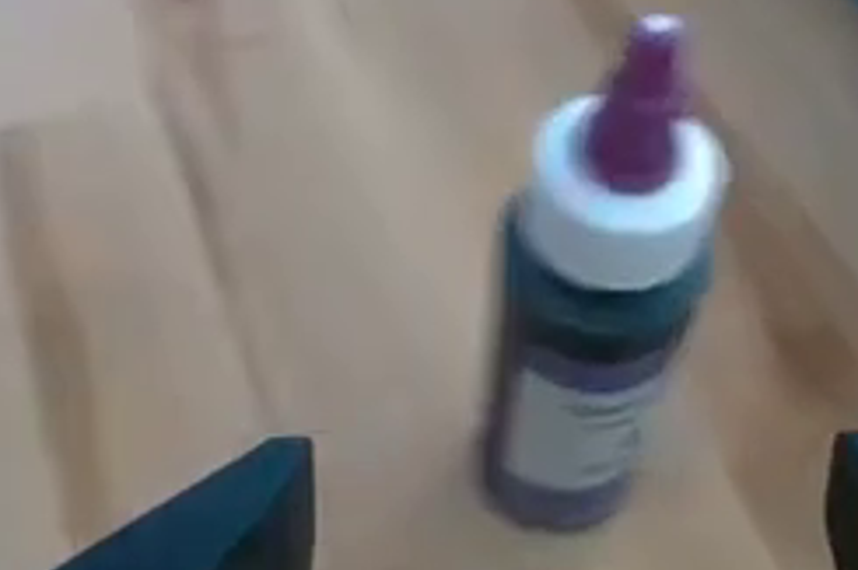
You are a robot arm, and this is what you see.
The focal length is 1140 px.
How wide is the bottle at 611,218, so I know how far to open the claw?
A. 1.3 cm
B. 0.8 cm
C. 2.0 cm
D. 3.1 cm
D
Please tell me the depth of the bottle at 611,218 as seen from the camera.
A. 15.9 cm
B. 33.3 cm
A
